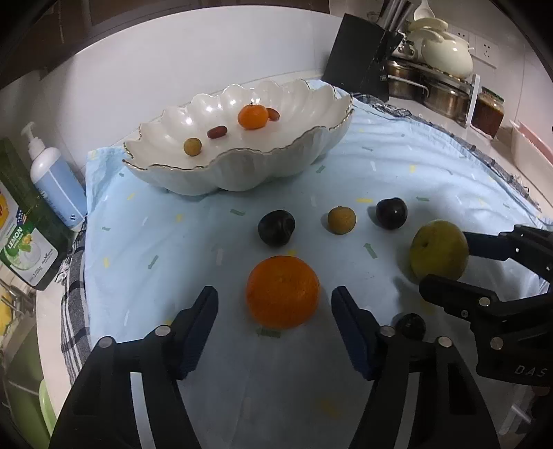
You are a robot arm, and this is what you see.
If a zoomed-in crop is centered on the dark plum and I want it on the small dark fruit at pixel 410,326 instead, which way do I slide the crop, right or left?
=> right
Suppose you list the objects from nearest to farthest relative to the camera. Is the small dark fruit at pixel 410,326 listed later than the dark plum?
=> no
In Hebrew reading order, which of the small dark fruit at pixel 410,326 or the dark plum would be read first?
=> the small dark fruit
Comparing closeness to the camera, which of these claims is accurate: the small dark fruit at pixel 410,326 is nearer or the dark plum is nearer?
=> the small dark fruit is nearer
